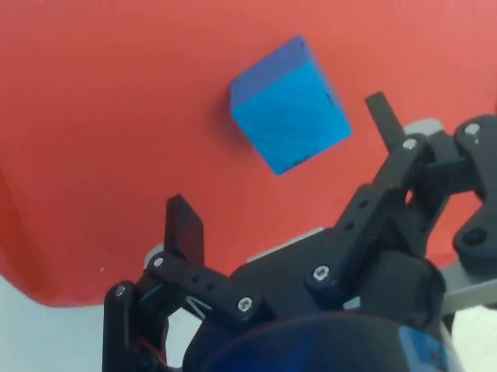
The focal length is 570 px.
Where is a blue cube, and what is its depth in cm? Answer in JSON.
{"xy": [289, 105], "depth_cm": 30.4}
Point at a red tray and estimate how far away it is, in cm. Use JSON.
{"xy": [63, 132], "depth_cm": 37.4}
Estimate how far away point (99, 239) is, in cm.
42.4
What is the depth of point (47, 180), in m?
0.40
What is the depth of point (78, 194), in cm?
40.2
